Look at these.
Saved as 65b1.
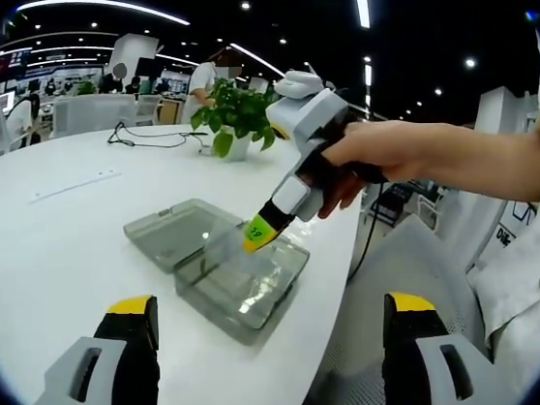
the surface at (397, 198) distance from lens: 261 centimeters
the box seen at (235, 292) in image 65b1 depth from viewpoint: 25 centimeters
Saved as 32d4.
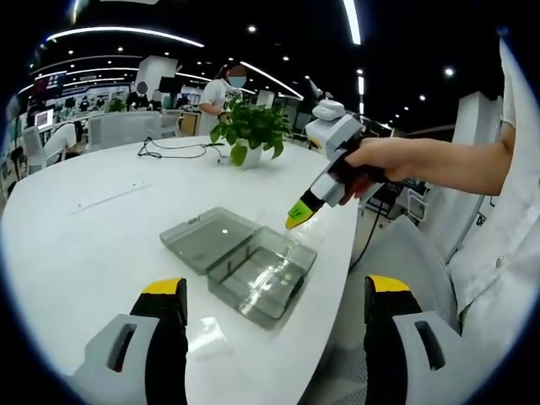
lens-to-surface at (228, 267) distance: 26 centimeters
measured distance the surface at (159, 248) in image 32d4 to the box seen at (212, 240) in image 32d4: 10 centimeters
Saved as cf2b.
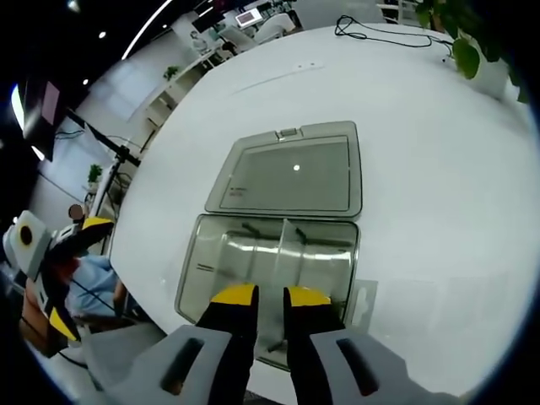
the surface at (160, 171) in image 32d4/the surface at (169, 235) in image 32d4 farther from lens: the surface at (160, 171) in image 32d4
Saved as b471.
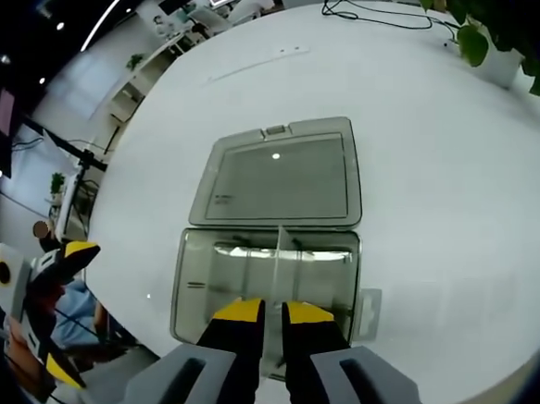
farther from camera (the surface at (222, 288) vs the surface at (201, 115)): the surface at (201, 115)
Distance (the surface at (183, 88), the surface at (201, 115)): 25 centimeters
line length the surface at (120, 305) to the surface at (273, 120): 43 centimeters
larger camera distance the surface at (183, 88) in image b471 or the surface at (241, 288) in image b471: the surface at (183, 88) in image b471
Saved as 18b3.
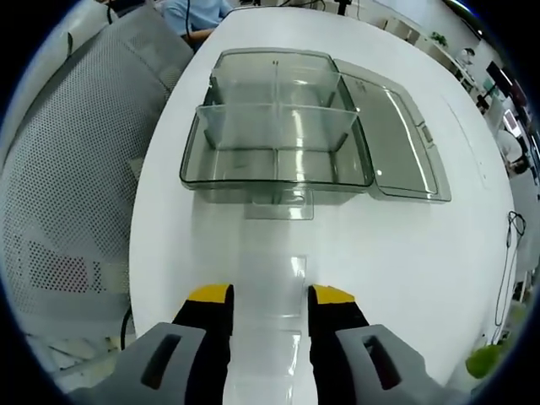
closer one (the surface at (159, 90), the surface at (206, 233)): the surface at (206, 233)
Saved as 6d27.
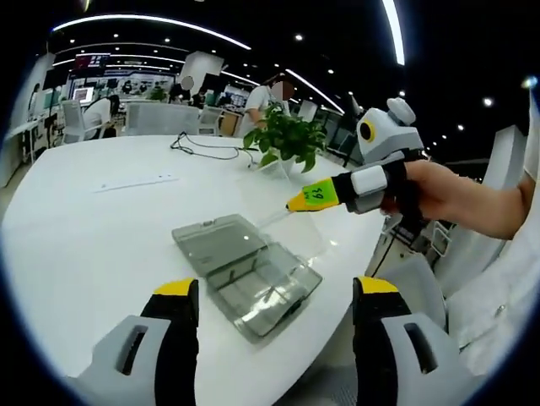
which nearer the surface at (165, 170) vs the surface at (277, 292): the surface at (277, 292)
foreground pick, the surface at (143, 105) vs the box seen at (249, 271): the box seen at (249, 271)
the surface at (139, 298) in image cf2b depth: 26 centimeters
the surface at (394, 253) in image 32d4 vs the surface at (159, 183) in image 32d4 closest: the surface at (394, 253) in image 32d4
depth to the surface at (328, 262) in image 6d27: 39 centimeters
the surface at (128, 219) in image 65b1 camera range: 30 centimeters
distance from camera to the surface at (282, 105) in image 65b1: 19 centimeters
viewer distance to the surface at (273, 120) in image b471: 25 centimeters
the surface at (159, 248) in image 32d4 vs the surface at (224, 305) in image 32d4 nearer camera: the surface at (224, 305) in image 32d4
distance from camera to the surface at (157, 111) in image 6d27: 83 centimeters
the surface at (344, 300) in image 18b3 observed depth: 8 centimeters
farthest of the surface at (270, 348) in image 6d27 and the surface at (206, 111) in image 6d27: the surface at (206, 111) in image 6d27
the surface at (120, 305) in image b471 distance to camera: 26 centimeters
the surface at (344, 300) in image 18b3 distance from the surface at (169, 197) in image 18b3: 15 centimeters
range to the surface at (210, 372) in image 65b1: 14 centimeters
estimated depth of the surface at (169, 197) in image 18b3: 14 centimeters
